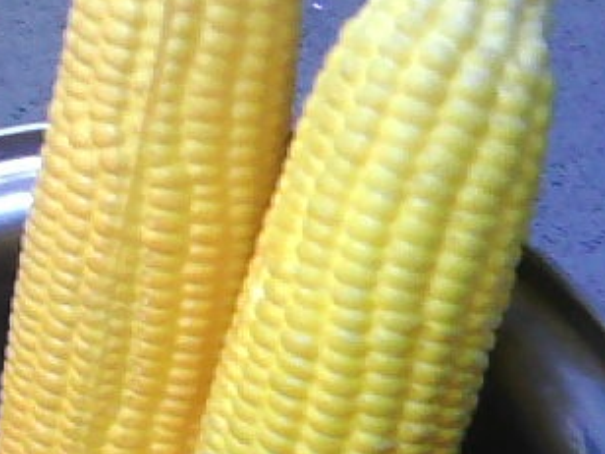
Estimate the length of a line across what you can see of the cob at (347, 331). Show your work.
Real size ≈ 4.6 cm
Edge pixels: (240, 297), (481, 374)
Apparent size = √((481 − 240)² + (374 − 297)²) = 253 px
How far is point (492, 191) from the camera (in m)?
0.153
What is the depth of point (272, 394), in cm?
17.1
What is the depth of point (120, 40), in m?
0.167
